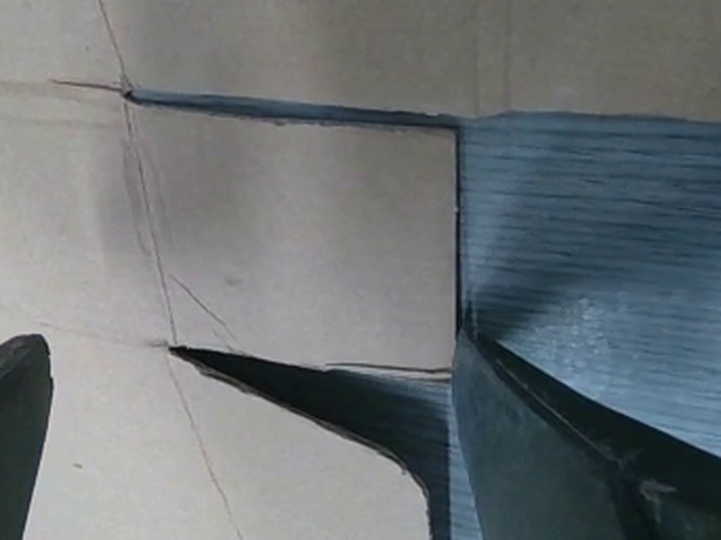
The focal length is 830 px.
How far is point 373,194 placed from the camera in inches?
5.34

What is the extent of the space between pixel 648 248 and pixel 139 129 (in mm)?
85

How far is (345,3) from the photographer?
0.115 metres

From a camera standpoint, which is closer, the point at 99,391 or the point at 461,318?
the point at 461,318

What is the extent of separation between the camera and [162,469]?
21.5 centimetres

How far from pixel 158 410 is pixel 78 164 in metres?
0.072

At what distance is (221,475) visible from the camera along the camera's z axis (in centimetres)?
20.6

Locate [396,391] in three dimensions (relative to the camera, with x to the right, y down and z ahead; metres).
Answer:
(0.007, 0.024, 0.167)

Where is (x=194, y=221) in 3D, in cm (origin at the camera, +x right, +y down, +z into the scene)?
(-3.1, -0.9, 15.1)

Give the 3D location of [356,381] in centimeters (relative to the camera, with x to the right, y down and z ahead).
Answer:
(-0.1, 2.3, 16.9)

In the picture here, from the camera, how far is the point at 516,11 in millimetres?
109

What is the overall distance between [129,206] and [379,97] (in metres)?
0.057

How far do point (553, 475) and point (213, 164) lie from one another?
0.075 m

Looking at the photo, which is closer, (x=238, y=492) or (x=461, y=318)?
(x=461, y=318)

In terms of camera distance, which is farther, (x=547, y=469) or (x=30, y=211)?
(x=30, y=211)

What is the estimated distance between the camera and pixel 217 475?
20.7 centimetres

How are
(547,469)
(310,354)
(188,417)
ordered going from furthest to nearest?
(188,417)
(310,354)
(547,469)

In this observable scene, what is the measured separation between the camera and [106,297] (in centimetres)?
17.4

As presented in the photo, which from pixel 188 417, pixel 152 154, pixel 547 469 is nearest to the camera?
pixel 547 469

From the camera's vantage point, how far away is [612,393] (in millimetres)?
151

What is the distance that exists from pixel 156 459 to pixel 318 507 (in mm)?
45

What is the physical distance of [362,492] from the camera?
0.626 feet
